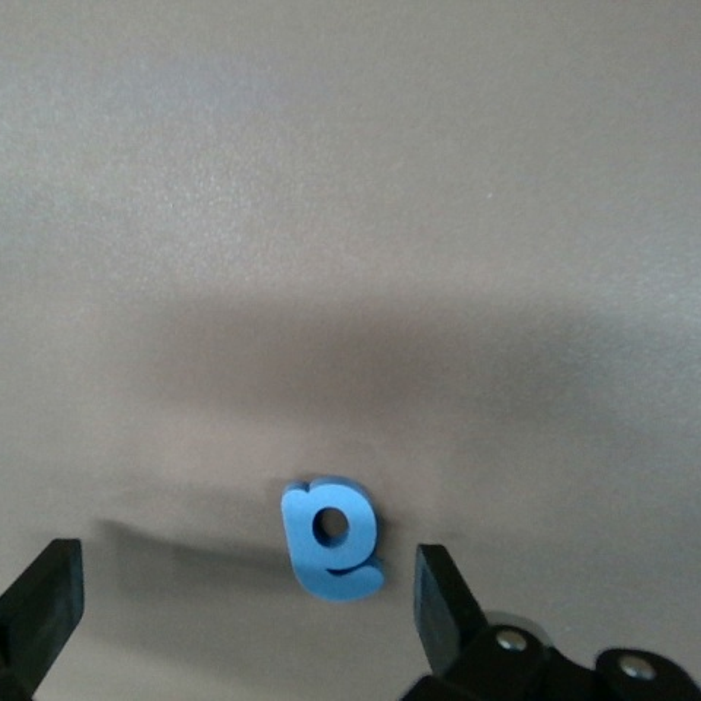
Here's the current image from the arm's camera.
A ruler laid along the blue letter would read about three centimetres.
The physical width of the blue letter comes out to two centimetres.
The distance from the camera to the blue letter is fifteen centimetres.
